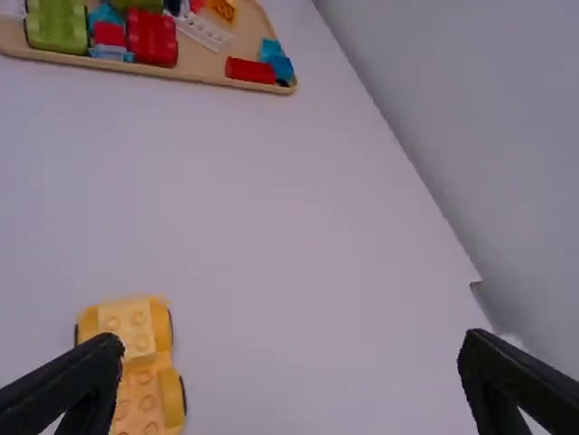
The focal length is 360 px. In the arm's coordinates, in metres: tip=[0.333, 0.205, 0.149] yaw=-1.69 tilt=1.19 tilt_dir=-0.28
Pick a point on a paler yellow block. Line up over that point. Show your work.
Paler yellow block: pixel (151, 401)
Going straight down, the gripper lands: below the picture
Error right in the picture ≈ -0.032 m
Error up in the picture ≈ 0.022 m
Picture right, in the arm's axes = (cos(yaw), sin(yaw)) = (cos(-1.69), sin(-1.69)) = (-0.119, -0.993)
Picture up, in the arm's axes = (-sin(yaw), cos(yaw)) = (0.993, -0.119)
Move = error right · picture right + error up · picture up = -0.032 · (-0.119, -0.993) + 0.022 · (0.993, -0.119) = (0.026, 0.029) m
New position = tip + move = (0.333, 0.205) + (0.026, 0.029) = (0.359, 0.234) m
Length of the move = √(0.026² + 0.029²) = 0.039 m
Lined up to begin with (within 0.02 m)? 0.039 ≥ 0.02, so no
